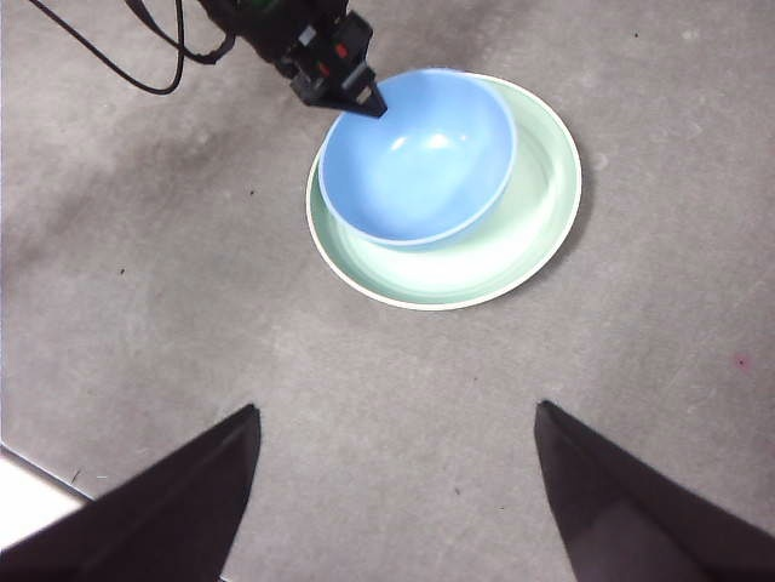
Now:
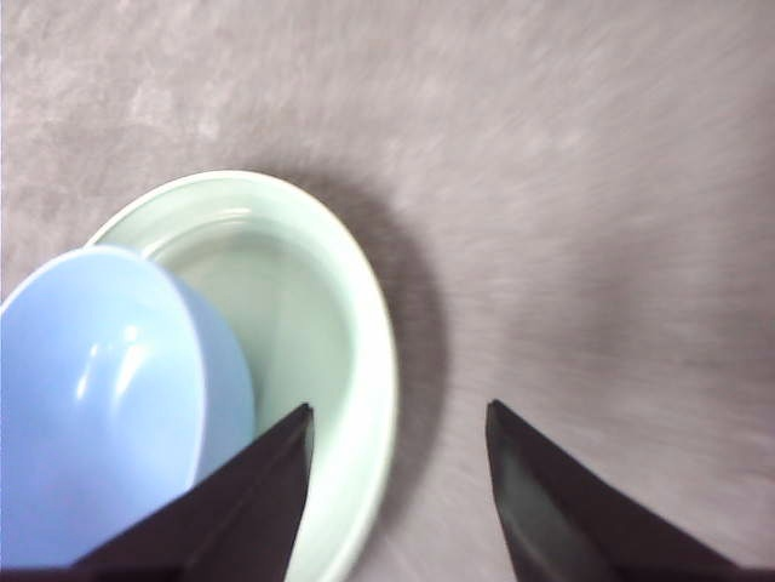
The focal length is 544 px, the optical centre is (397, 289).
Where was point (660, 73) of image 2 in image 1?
[536, 72]
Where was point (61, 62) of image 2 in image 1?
out of view
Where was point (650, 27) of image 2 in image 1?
[538, 53]
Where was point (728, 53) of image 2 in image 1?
[563, 71]
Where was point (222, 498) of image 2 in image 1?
on the gripper
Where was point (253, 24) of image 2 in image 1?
out of view
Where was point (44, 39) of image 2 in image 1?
out of view
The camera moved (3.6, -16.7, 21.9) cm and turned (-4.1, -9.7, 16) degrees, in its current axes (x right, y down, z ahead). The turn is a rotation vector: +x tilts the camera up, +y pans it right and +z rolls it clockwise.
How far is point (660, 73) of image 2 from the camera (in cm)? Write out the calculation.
Same point in image 1: (536, 72)
Lens distortion: small
Corrected for the turn = (536, 72) rotated by (4.1, 9.7, -16) degrees = (567, -33)
Shift in y = -33 - 73 = -106 px
Pixels from centre = -33 - 289 = -322 px
Depth = (focal length * move down - pixels from centre * move ahead) / shift = (544 * (-16.7) - (-322) * 21.9) / (-106) = (-9084.8 - (-7051.8)) / (-106) = -2033 / (-106) = 19.2 cm
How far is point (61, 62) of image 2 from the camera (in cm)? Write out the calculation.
Same point in image 1: out of view, so can't triangulate
Depth by eye ~ 36.4 cm
